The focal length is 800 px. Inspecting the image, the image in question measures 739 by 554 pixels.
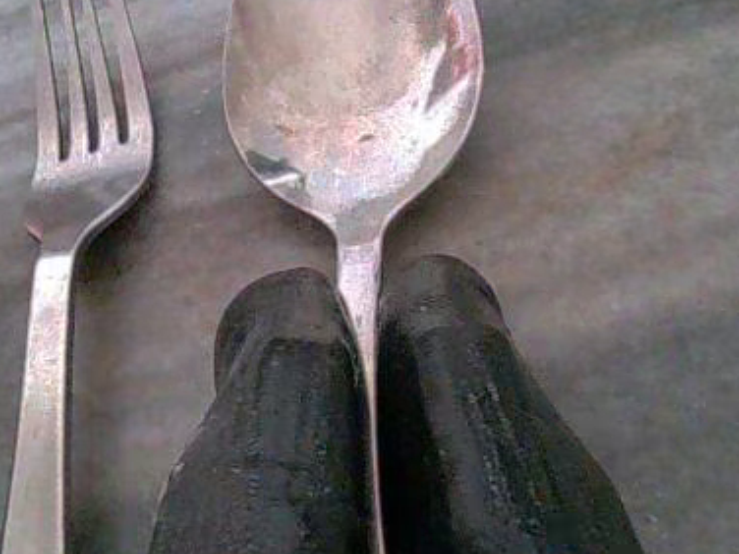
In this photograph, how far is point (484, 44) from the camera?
13.5cm

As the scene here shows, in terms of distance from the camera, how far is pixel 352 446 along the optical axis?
0.070 metres

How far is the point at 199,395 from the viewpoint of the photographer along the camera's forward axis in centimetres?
10.8

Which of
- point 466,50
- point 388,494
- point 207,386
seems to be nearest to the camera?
point 388,494

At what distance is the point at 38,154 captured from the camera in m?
0.142

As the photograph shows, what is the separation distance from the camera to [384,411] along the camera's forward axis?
0.088m

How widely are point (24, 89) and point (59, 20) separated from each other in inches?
0.75

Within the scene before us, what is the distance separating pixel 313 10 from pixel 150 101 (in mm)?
35

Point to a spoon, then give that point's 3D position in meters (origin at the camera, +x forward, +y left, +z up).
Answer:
(352, 38), at (0.132, 0.003, 0.040)

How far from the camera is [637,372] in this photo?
9.7 cm

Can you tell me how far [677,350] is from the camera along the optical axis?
0.319ft

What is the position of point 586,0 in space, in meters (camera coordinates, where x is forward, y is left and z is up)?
(0.133, -0.035, 0.046)

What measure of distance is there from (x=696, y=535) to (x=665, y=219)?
41mm

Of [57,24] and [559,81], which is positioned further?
[57,24]

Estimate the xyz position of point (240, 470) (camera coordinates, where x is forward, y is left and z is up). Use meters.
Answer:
(0.064, 0.010, -0.015)

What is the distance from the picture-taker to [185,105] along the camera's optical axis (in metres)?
0.141
